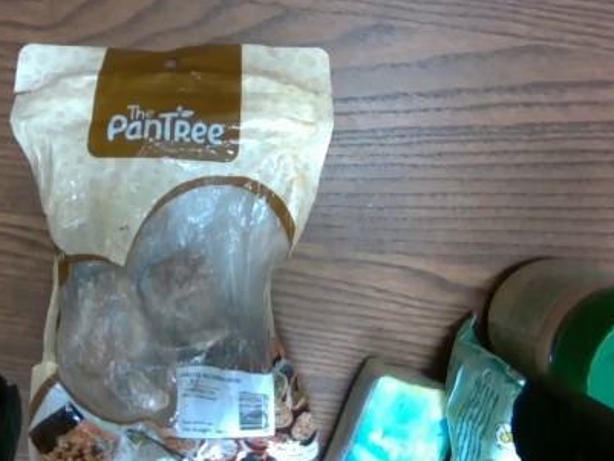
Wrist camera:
Please compute the straight-line distance between point (270, 19) and point (340, 415). (Unit: cm) 21.8
If I'm looking through this camera, how far away is point (395, 348) in cm? 28.4
Point (340, 415) or point (86, 190): which one is farther away from the camera? point (340, 415)
Does point (438, 138) or point (48, 417) sit farther from the camera? point (438, 138)
Distance of point (137, 458) from the lens in cm? 24.7
Tell me the distance from the viewpoint to point (270, 19). (Unit: cm) 25.2
Estimate, in the real 3D scene, the distance from point (48, 417) to point (137, 458). (Unit: cm) 4.9
